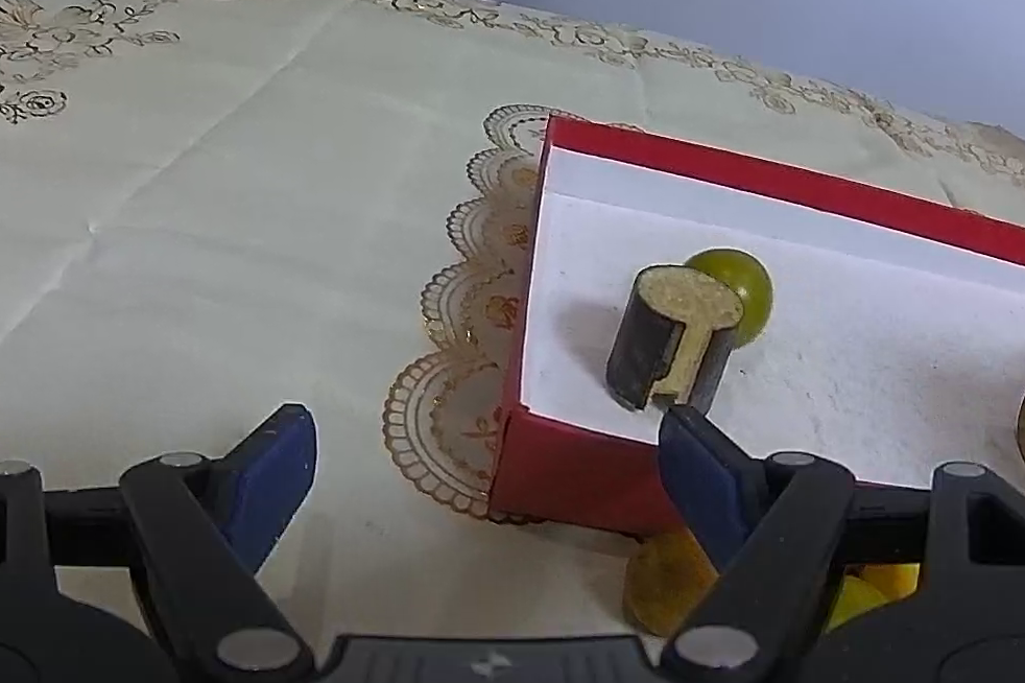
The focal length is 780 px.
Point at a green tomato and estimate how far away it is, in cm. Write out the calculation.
Pixel: (736, 269)
Opposite edges: (714, 248), (764, 327)
Apparent span = √((764 - 714)² + (327 - 248)²) = 93 px
True span ≈ 3.1 cm
Distance from the camera = focal length · true span / apparent span = 780 · 3.1 / 93 = 26.0 cm
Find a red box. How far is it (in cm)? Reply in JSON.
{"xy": [574, 473], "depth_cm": 17.4}
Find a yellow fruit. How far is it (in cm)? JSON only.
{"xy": [666, 576], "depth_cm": 15.4}
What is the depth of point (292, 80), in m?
0.398
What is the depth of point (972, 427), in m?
0.240
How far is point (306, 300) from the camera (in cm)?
24.4
